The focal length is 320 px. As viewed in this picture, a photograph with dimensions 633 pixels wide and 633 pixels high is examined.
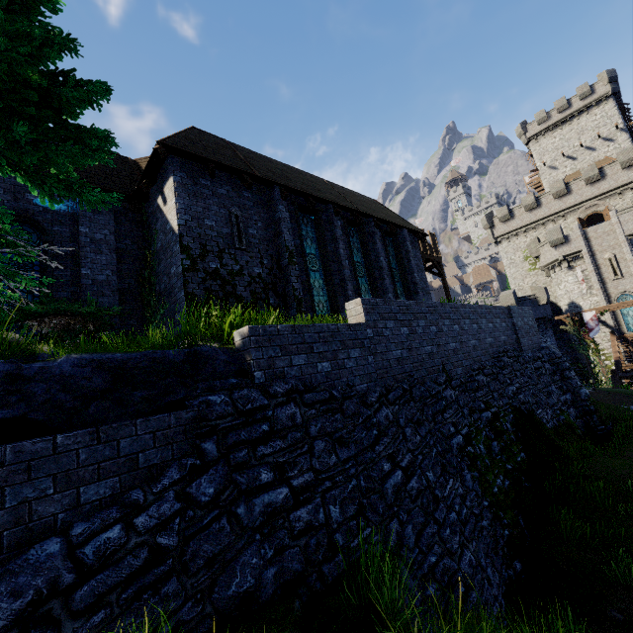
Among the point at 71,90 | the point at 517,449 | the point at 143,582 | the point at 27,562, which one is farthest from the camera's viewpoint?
the point at 517,449

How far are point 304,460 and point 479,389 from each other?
284 inches

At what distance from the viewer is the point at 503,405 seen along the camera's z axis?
1036 centimetres

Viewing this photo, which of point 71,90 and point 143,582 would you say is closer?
point 143,582

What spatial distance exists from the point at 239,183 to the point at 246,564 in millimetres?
11438

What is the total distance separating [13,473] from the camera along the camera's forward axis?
3.02 m

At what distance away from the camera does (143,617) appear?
303 cm

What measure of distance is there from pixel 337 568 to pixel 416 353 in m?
5.26

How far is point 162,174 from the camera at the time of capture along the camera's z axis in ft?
35.1

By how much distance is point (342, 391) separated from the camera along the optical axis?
6.11 m

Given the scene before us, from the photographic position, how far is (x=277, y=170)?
46.2 feet

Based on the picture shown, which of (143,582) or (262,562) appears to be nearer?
(143,582)

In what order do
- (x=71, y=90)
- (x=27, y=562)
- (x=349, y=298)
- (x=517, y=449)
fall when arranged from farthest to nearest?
(x=349, y=298) → (x=517, y=449) → (x=71, y=90) → (x=27, y=562)

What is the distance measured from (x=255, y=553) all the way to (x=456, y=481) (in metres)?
5.12

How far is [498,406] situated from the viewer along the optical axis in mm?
10094

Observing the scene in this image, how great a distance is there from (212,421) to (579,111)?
6296 cm

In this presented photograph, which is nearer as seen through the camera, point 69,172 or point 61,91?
point 61,91

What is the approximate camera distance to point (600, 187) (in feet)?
113

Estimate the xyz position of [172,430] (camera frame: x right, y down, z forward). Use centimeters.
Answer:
(-182, 145, 400)

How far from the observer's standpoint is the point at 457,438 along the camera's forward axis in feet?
25.4

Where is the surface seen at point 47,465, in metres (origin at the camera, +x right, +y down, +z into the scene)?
(-2.70, 1.50, 3.18)

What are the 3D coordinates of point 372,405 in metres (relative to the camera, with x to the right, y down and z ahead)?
(1.14, 1.81, 6.47)

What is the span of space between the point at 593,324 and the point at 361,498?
2916 cm
